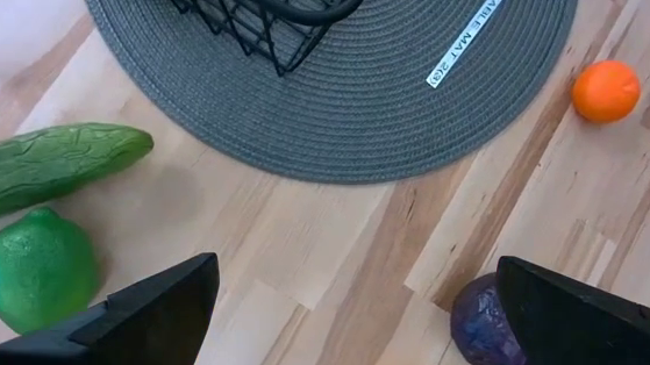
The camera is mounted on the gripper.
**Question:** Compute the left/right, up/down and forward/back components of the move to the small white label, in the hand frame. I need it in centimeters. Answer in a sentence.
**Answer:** Travel 6.7 cm to the right, 5.2 cm up and 19.2 cm forward.

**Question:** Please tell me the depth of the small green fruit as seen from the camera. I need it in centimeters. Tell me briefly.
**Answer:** 19.6 cm or so.

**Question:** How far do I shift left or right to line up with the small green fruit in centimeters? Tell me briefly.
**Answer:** Maybe 16.3 cm to the left.

